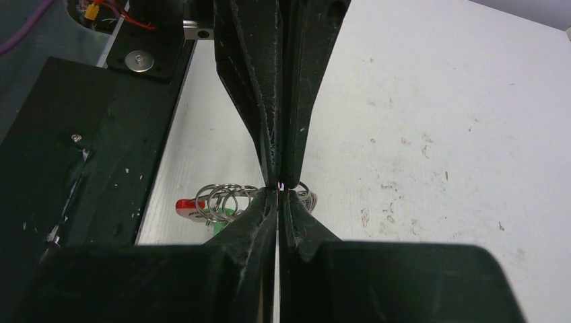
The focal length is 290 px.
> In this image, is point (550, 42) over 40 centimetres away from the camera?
yes
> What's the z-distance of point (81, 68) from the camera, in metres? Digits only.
0.312
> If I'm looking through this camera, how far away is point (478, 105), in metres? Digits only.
0.451
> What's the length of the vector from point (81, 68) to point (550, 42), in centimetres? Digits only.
80.7
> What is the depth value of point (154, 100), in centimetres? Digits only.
31.9
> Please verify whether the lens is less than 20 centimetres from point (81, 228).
no
